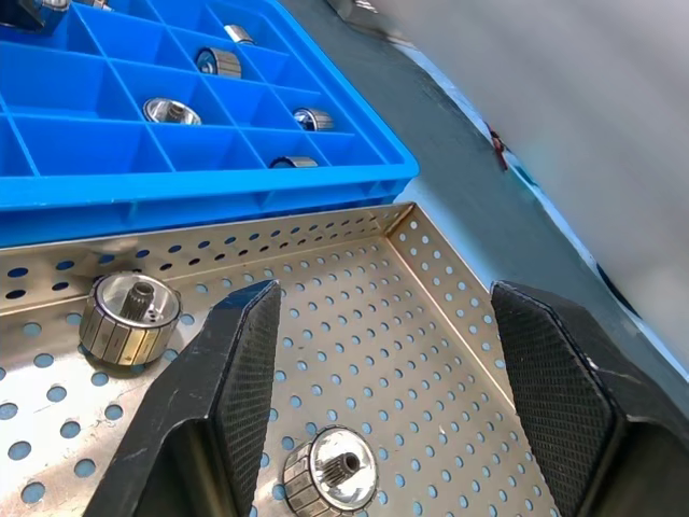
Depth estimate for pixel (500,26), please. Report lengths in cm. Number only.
60.5

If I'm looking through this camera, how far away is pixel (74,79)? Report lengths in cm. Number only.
22.1

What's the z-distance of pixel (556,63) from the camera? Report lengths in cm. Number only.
55.9

